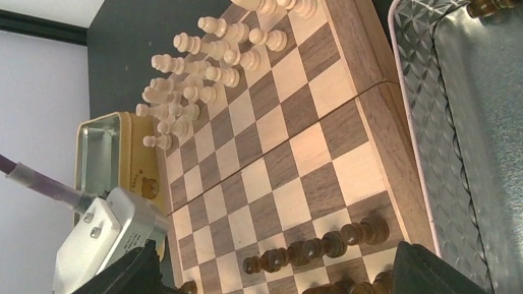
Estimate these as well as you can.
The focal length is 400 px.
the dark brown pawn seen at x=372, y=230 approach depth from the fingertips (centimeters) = 9.9
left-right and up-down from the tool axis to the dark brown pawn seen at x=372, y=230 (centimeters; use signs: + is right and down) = +5.3, +7.1
